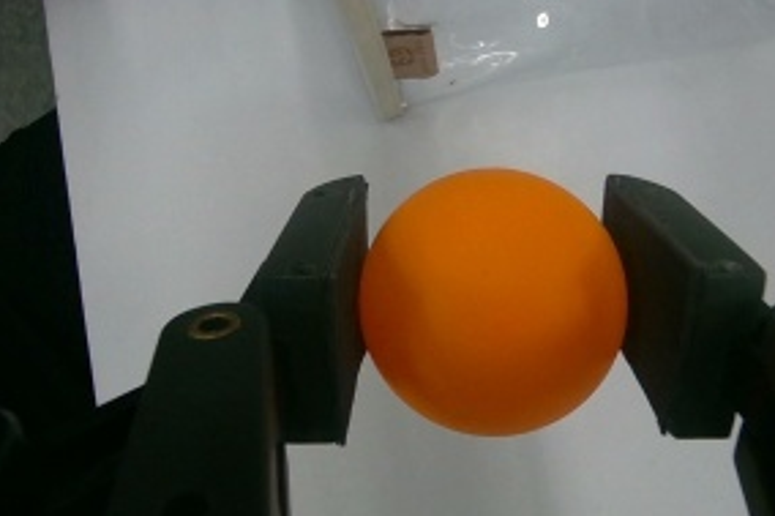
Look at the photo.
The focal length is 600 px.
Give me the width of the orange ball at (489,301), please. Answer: 4.2 cm
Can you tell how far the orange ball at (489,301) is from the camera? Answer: It's 8.7 cm away.
